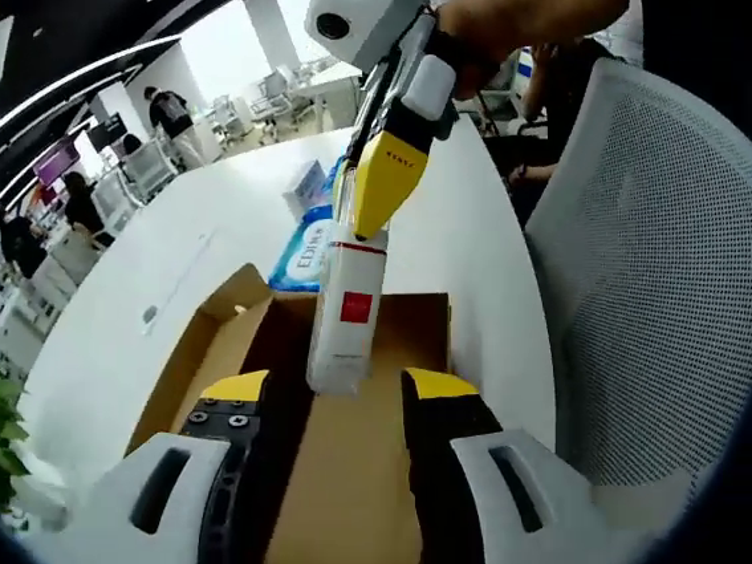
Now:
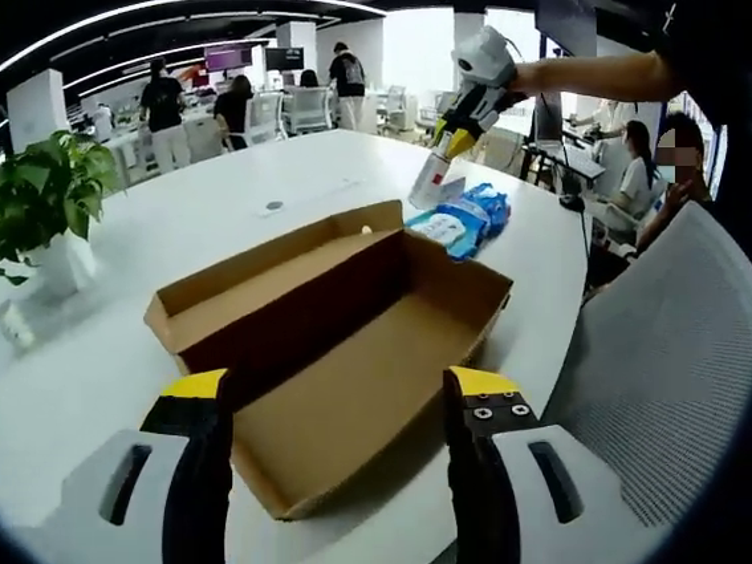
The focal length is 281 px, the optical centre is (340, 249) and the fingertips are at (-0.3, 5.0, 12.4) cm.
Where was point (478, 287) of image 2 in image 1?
[417, 313]
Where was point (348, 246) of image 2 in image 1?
[237, 336]
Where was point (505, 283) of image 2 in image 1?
[440, 298]
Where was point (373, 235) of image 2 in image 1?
[251, 313]
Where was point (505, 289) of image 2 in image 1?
[445, 304]
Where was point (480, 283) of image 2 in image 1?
[416, 308]
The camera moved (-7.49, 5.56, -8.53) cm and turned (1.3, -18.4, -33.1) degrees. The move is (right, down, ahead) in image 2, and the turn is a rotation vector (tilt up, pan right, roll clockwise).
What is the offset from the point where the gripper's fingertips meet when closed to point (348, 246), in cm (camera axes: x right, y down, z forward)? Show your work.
In image 1: (237, 336)
Lens distortion: too large to triangulate
Depth ≈ 35.9 cm
Right of the camera = (x − centre x) × depth / focal length = (348 − 340) × 35.9 / 281 = 1.0 cm
Down from the camera = (y − centre y) × depth / focal length = (246 − 249) × 35.9 / 281 = -0.4 cm
Offset = (right, down, depth) − fingertips = (1.0, -0.4, 35.9) − (-0.3, 5.0, 12.4) = (1.3, -5.4, 23.5) cm
If I closed now, would that point be between the fingertips? no
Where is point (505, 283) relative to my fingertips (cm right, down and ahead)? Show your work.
In image 1: (440, 298)
Lens distortion: noticeable, but triangulation still works here
Without the rotation = (440, 298) rotated by (-1.3, 18.4, 33.1) degrees = (498, 396)
Parallax in y = 396 − 283 = 113 px
Pixels from centre = 396 − 249 = 147 px
Depth = (focal length × move down − pixels from centre × move ahead) / parallax = (281 × 5.56 − 147 × (-8.53)) / 113 = (1562.36 − (-1253.91)) / 113 = 2816.27 / 113 = 24.9 cm
Right of the camera ≈ 16.9 cm
Down from the camera ≈ 3.5 cm
Offset = (right, down, depth) − fingertips = (16.9, 3.5, 24.9) − (-0.3, 5.0, 12.4) = (17.2, -1.5, 12.5) cm
If I closed now, would that point be between the fingertips? no
